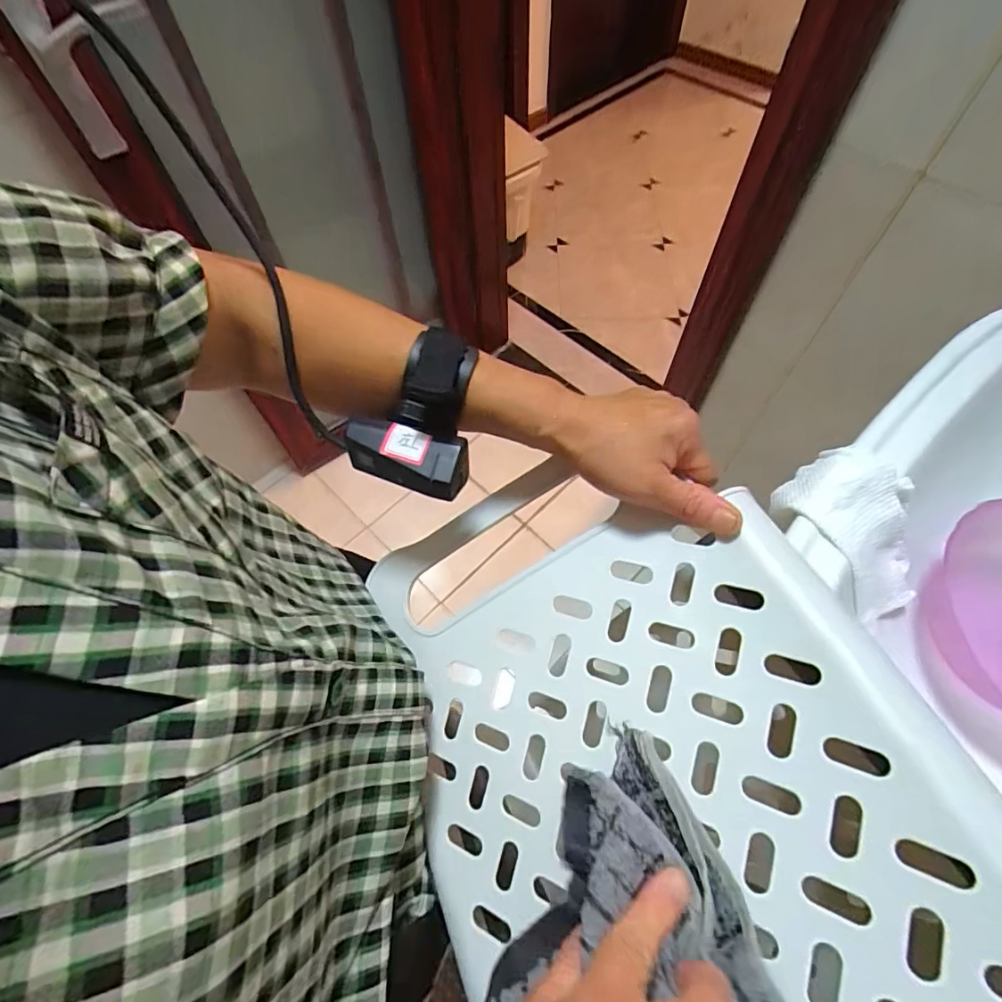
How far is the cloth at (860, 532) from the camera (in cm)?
43.3
